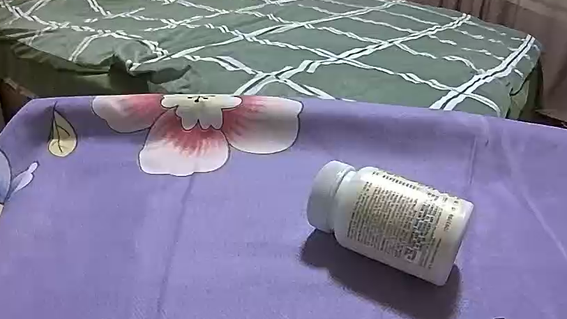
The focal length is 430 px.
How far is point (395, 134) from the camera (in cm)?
33.4
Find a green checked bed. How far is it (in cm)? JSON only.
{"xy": [273, 43], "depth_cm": 115.6}
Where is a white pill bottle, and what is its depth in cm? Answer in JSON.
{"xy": [390, 221], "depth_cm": 21.0}
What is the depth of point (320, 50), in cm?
113.6
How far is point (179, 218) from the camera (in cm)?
25.2
